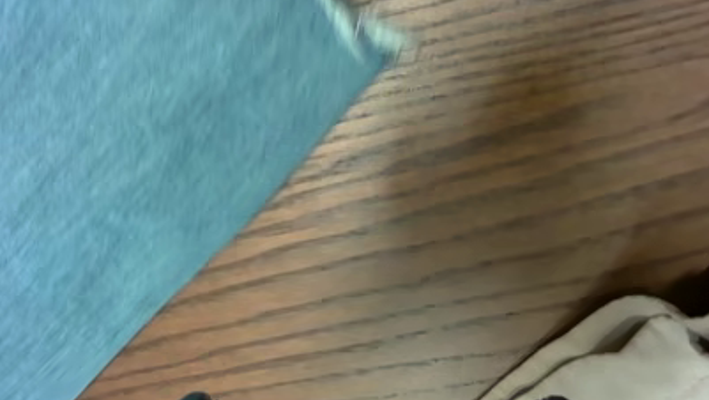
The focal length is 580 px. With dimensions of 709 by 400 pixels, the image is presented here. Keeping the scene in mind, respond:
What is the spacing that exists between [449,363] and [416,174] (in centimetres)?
6.5

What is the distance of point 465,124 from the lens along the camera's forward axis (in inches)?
6.55

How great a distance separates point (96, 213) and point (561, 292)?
0.157 m

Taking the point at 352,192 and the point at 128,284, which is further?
the point at 128,284

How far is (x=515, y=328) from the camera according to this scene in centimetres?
17.9

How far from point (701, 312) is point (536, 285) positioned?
0.158ft

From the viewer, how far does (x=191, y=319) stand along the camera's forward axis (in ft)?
0.669

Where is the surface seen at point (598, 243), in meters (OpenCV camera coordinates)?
(0.072, 0.013, 0.167)

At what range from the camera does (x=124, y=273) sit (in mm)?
205

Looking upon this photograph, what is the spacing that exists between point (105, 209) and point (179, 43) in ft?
0.210

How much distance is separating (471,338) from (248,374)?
3.17 inches

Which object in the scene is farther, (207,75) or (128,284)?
(128,284)

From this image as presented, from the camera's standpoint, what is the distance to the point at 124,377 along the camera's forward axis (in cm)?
21.7

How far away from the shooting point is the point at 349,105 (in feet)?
0.565

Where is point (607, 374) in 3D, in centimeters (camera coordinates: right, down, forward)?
(7.6, 5.2, 16.8)

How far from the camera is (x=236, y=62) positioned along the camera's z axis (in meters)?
0.176

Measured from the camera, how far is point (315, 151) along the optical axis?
0.178m

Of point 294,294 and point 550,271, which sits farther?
point 294,294

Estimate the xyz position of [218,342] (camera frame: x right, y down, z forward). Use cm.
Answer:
(-4.8, 5.1, 20.4)

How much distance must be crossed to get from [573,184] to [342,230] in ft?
0.234

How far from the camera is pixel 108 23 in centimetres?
18.2
